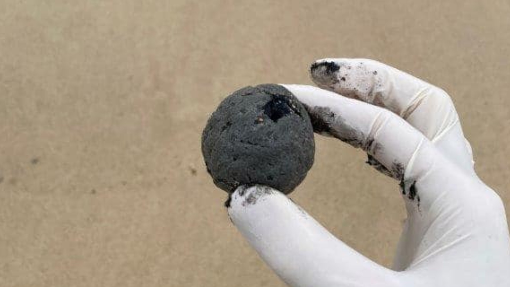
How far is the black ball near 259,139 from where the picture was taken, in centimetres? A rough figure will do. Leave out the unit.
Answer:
28
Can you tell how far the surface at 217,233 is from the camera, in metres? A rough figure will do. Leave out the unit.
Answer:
0.41
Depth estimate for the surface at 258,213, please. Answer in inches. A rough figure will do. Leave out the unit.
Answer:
11
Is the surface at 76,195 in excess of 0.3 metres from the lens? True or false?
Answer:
true
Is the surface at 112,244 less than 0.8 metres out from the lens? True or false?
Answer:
true
